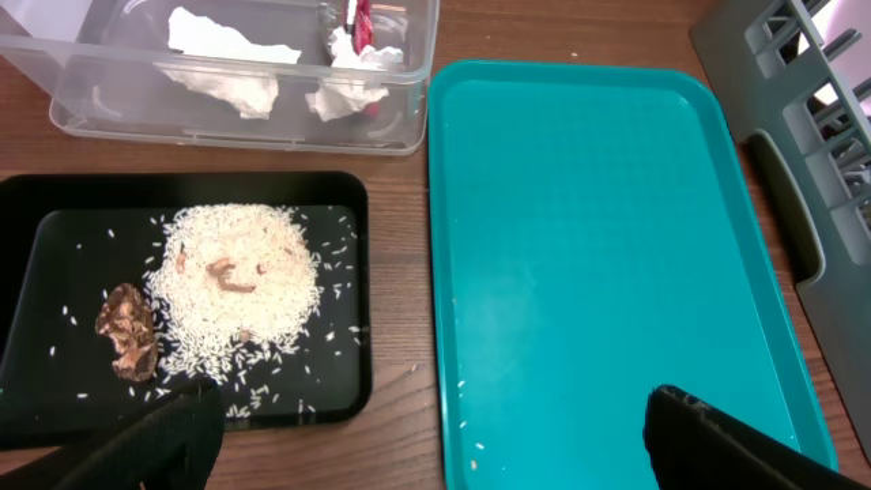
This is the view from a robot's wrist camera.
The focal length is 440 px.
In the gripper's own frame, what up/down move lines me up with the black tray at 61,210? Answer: It's 0.055 meters down.
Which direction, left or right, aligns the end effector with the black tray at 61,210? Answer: Confirmed: left.
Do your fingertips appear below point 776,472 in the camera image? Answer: No.
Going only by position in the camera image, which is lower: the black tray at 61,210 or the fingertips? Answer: In the camera image, the fingertips appear lower than the black tray at 61,210.
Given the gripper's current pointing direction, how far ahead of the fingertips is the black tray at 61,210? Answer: I'd say 0.252 meters.
